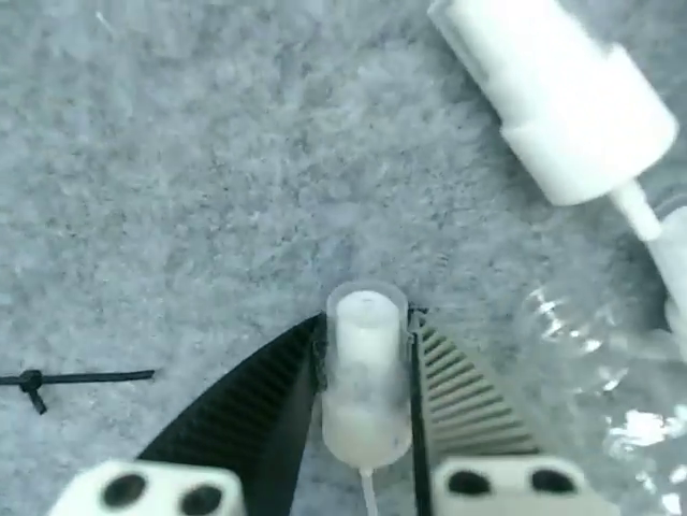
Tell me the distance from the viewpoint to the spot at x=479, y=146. 9.5 cm.
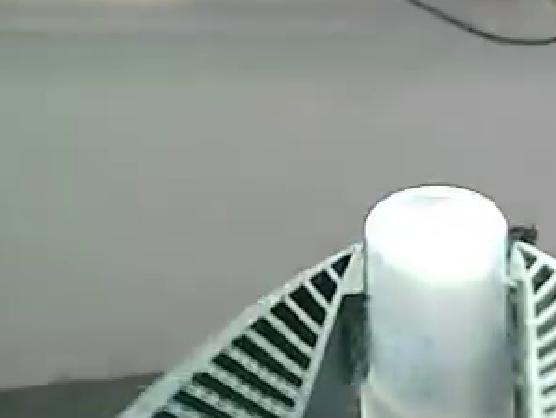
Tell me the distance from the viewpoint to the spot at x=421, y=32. 46.8 cm.
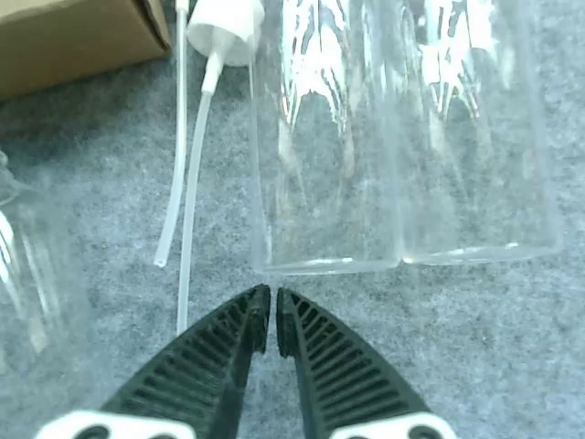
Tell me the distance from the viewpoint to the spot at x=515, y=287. 13.6 cm.
